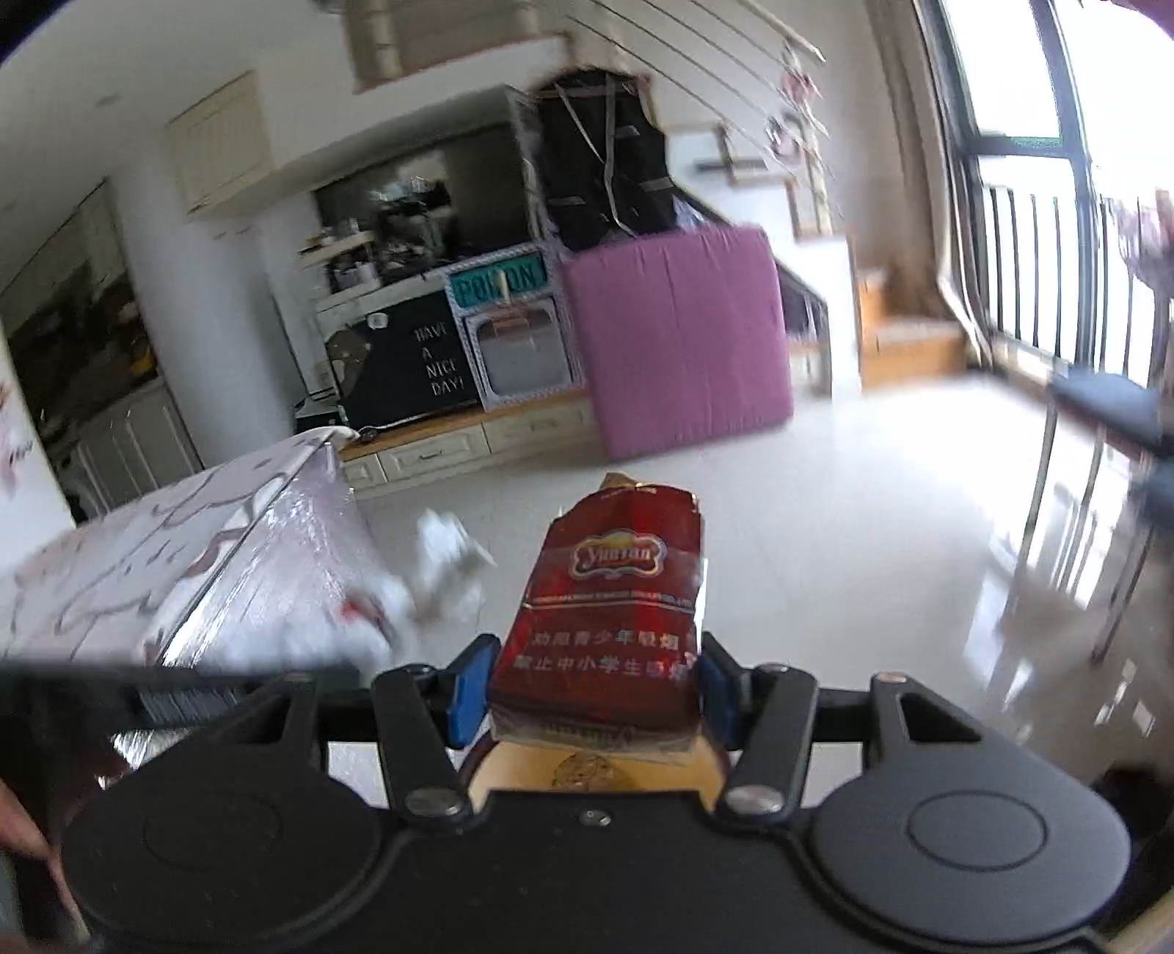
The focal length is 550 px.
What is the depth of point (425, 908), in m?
0.043
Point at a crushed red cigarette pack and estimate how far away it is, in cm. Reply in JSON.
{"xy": [596, 660], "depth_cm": 11.7}
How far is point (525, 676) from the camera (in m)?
0.118
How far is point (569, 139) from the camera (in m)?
1.553
